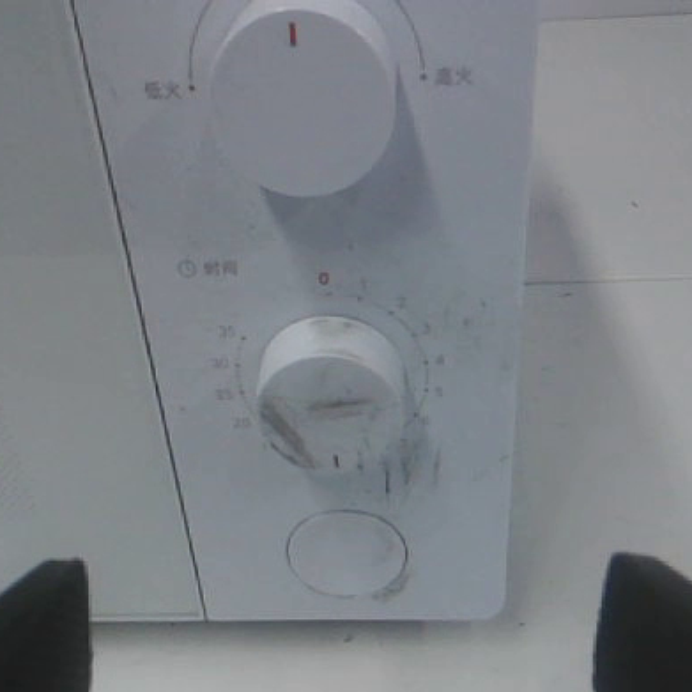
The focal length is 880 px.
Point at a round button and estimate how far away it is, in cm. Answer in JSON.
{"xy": [346, 553], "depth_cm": 25.9}
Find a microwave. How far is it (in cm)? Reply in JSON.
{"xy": [153, 278], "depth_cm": 21.1}
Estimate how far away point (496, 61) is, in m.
0.180
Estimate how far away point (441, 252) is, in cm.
20.3
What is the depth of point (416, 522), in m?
0.251
